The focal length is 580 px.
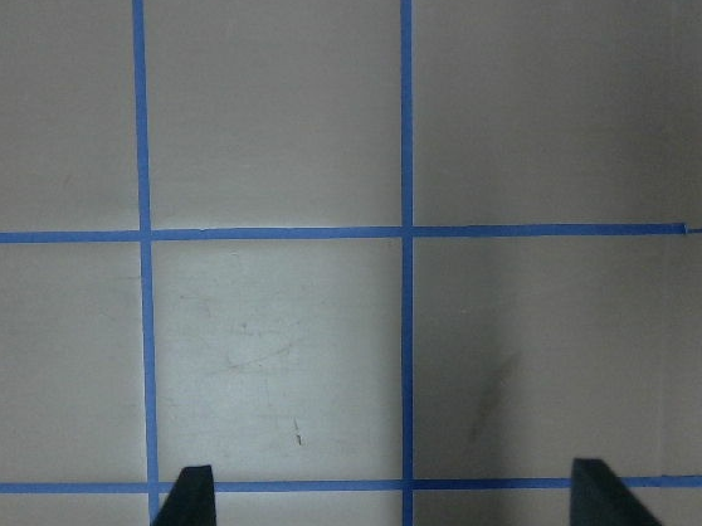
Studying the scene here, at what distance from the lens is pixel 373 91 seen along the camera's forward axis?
1.726 ft

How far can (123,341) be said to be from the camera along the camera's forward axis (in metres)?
0.537

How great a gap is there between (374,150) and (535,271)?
0.185 m

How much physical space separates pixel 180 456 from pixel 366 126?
1.155 ft

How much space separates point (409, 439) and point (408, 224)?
202 millimetres

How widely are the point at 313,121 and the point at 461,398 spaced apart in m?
0.289

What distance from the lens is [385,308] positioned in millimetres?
539

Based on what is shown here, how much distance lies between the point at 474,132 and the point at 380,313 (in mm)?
186

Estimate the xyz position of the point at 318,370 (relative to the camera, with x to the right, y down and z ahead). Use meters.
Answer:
(-0.030, 0.100, 0.542)

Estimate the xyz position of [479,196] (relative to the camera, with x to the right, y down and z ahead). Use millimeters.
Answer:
(117, -60, 534)

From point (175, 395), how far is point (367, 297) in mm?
202

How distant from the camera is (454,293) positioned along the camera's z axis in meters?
0.539

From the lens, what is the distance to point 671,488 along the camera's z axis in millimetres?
555

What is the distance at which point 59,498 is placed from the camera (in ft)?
1.792

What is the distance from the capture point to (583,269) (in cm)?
54.0

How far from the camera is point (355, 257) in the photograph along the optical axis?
0.536 metres

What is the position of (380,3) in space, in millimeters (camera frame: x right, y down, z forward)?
(26, -231, 521)

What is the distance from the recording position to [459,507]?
1.813 ft
